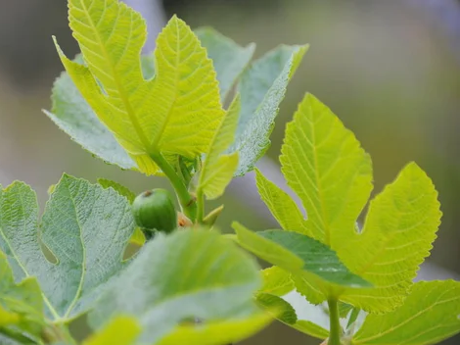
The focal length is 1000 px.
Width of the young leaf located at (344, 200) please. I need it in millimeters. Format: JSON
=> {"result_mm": 81}
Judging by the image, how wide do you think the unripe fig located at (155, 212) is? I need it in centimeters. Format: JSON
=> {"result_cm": 2}
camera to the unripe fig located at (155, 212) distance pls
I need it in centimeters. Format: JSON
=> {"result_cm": 42}
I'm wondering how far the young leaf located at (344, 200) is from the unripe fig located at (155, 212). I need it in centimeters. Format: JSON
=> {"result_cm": 8}
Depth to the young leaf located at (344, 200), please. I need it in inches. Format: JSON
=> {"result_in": 16}
